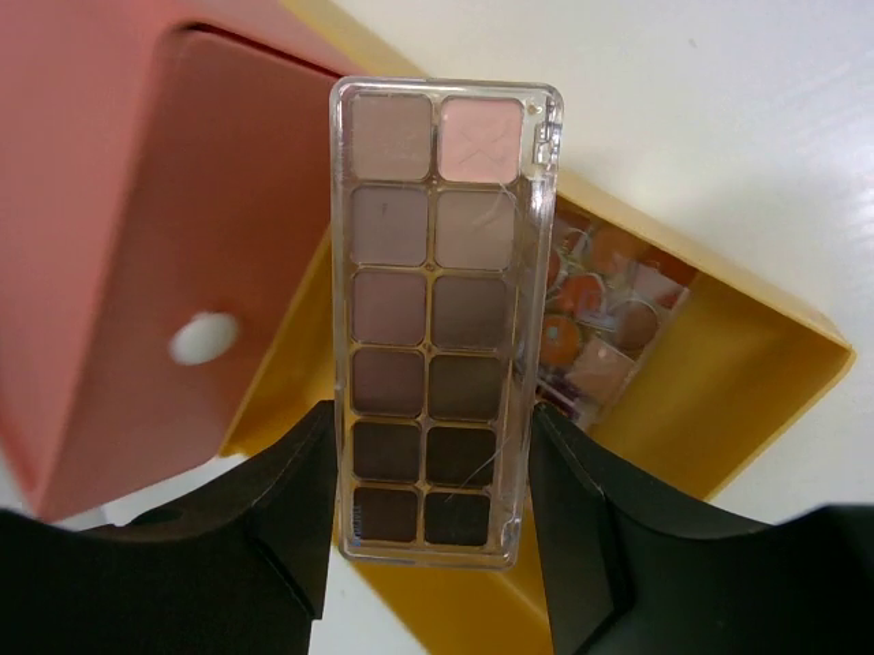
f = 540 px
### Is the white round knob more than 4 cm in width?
nope

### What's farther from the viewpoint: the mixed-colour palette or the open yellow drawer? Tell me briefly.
Farther: the mixed-colour palette

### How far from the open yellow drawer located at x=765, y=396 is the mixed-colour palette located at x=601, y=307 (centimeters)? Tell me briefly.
Straight line: 6.5 cm.

